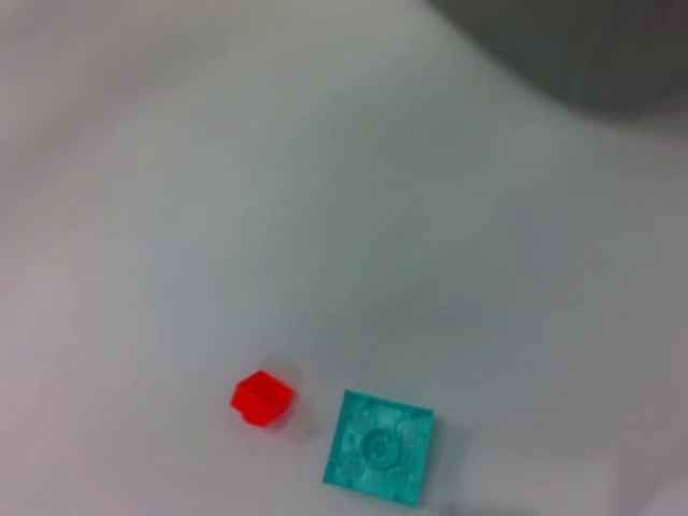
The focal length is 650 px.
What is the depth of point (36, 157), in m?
0.295
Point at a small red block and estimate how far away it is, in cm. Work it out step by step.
Position in the image: (261, 397)
Edge pixels: (237, 384), (281, 413)
Apparent size = √((281 - 237)² + (413 - 384)²) = 53 px
Actual size ≈ 1.9 cm
Distance from the camera = focal length × actual size / apparent size = 650 × 1.9 / 53 = 23.3 cm
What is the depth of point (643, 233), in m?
0.244
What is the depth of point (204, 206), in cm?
27.4
